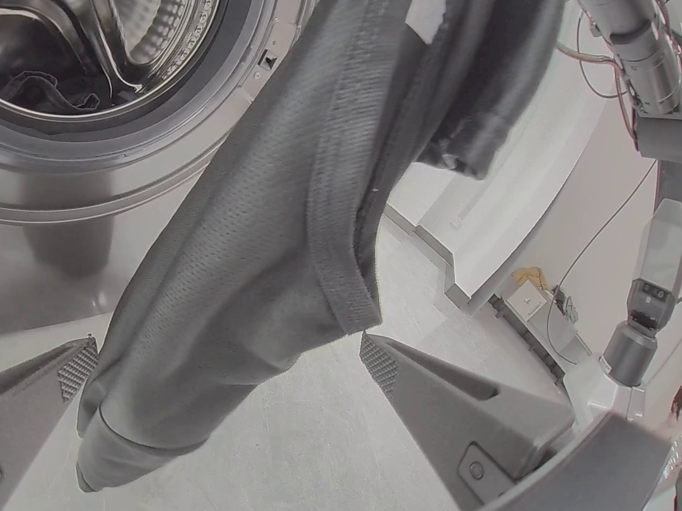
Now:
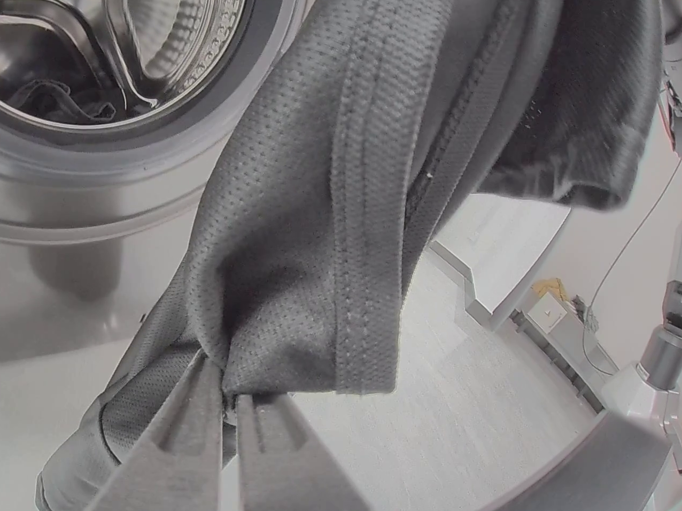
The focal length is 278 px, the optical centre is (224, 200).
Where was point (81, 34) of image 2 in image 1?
[67, 23]
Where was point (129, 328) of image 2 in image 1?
[113, 303]
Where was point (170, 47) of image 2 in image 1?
[155, 32]
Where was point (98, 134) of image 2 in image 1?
[84, 123]
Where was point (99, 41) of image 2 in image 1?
[84, 29]
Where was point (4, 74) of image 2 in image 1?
out of view
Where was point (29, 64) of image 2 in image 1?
[17, 52]
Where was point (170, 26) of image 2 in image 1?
[155, 12]
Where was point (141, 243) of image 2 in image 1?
[128, 221]
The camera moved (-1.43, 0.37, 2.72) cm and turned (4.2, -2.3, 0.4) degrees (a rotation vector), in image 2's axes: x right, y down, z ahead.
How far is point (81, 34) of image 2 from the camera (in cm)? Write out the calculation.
Same point in image 1: (67, 23)
Lens distortion: too large to triangulate
Estimated depth ≈ 36.2 cm
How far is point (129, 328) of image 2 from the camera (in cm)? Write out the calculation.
Same point in image 1: (113, 303)
Lens distortion: too large to triangulate
Estimated depth ≈ 38.1 cm
